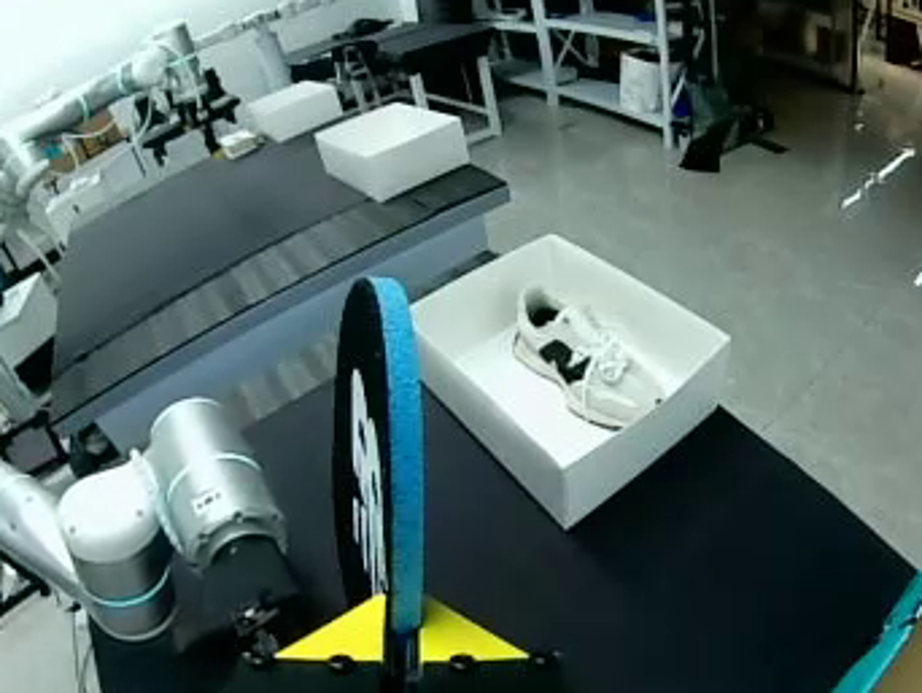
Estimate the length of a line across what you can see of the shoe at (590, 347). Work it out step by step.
Actual size ~ 10.8 cm
Edges: (558, 381), (609, 329)
Size in the image = sqrt((609 - 558)**2 + (381 - 329)**2) = 73 px
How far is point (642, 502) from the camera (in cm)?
68.2
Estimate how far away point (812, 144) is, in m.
2.771
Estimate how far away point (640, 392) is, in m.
0.741
